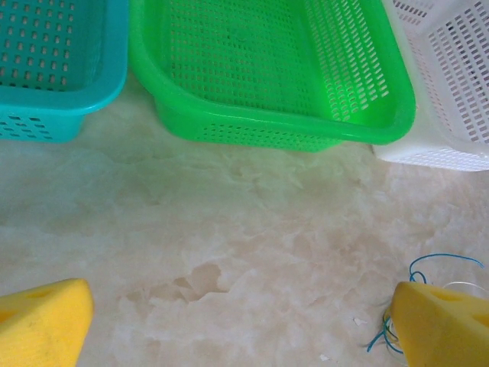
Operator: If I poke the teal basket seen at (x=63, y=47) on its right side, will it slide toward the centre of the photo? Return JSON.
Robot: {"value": "no"}
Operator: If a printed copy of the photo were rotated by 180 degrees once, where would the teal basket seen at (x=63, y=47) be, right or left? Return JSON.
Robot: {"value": "right"}
